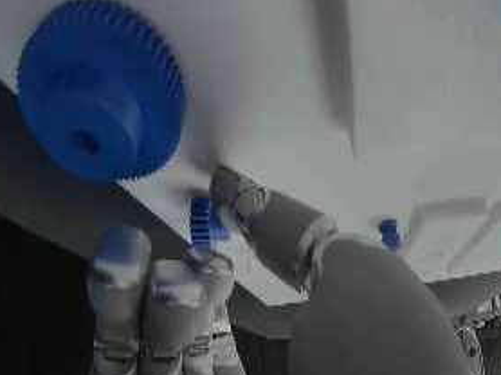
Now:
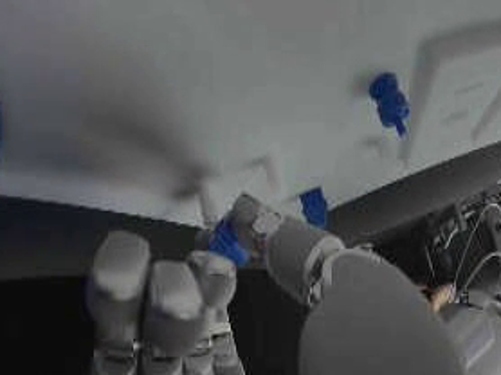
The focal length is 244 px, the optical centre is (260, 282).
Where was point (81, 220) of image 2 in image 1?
[150, 232]
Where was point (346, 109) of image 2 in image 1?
[361, 233]
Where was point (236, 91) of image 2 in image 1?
[303, 204]
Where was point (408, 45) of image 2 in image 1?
[408, 206]
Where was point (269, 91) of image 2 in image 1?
[320, 210]
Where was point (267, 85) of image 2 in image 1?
[321, 207]
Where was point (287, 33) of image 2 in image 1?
[343, 185]
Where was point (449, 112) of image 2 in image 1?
[429, 250]
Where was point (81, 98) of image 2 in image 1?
[221, 165]
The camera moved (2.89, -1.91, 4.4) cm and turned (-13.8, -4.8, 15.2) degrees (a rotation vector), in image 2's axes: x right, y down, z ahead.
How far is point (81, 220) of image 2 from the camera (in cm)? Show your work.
Match in image 1: (150, 232)
Lens distortion: too large to triangulate
Depth ≈ 12.0 cm
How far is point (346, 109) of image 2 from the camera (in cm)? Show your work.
Match in image 1: (361, 233)
Lens distortion: too large to triangulate
Depth ≈ 9.9 cm
